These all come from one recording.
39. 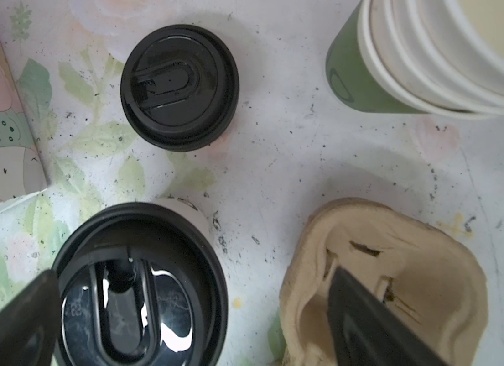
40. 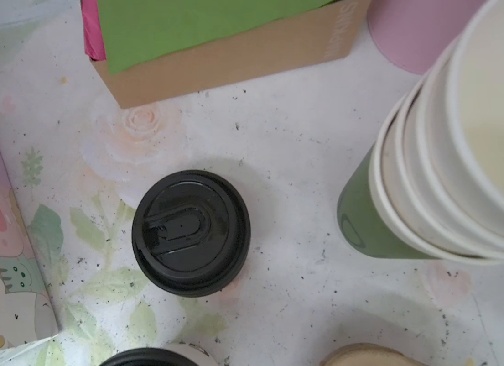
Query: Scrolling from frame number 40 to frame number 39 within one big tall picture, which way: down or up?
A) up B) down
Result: B
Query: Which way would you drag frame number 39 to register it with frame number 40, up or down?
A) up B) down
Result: B
